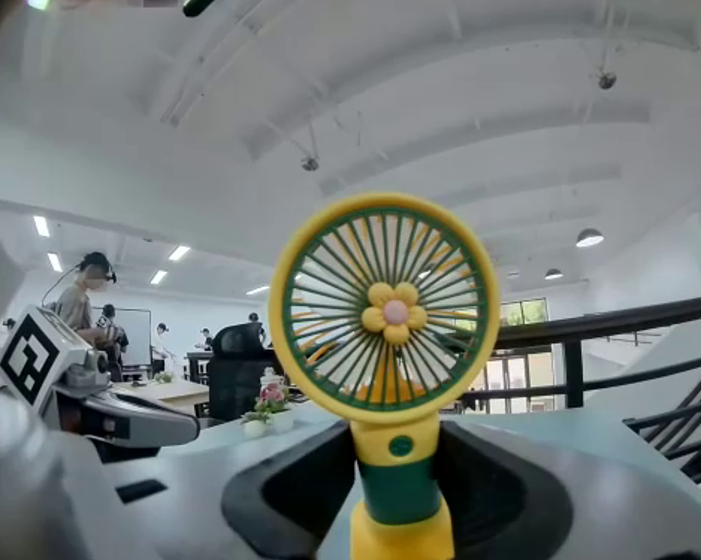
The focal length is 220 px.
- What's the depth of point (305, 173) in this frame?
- About 136.6 inches
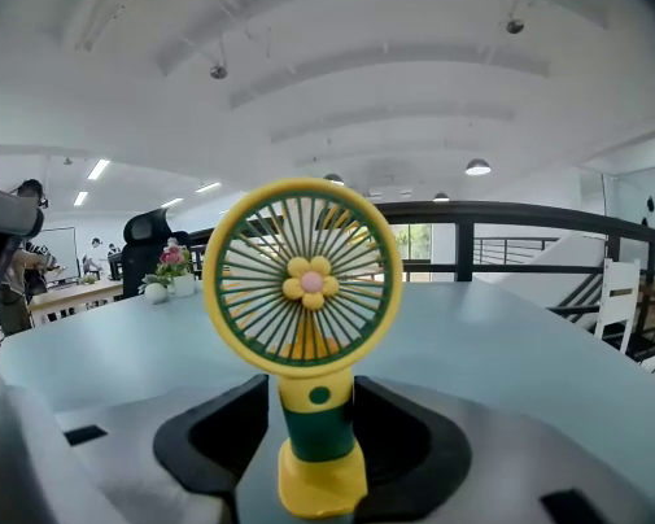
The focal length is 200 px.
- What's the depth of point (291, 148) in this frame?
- About 173.6 inches
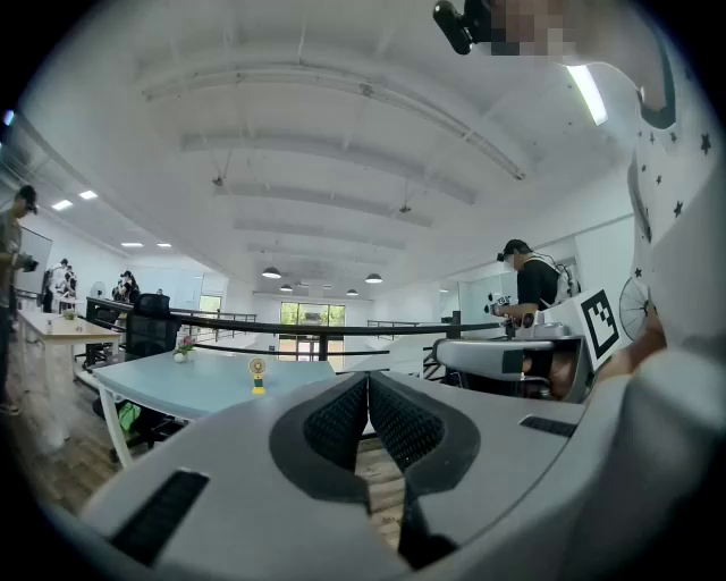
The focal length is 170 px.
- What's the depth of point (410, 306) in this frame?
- About 207.9 inches
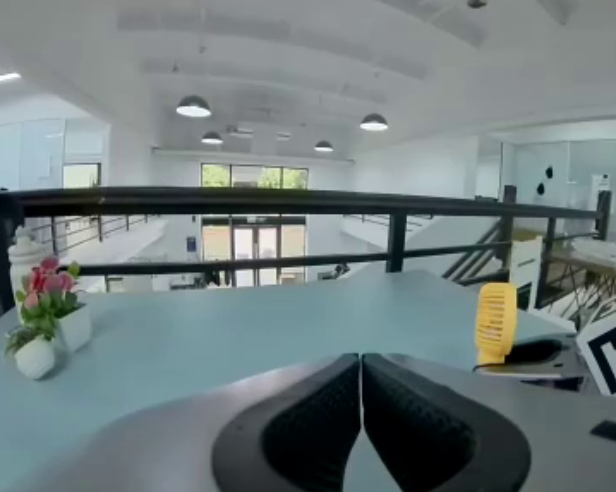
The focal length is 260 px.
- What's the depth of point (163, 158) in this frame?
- About 226.7 inches
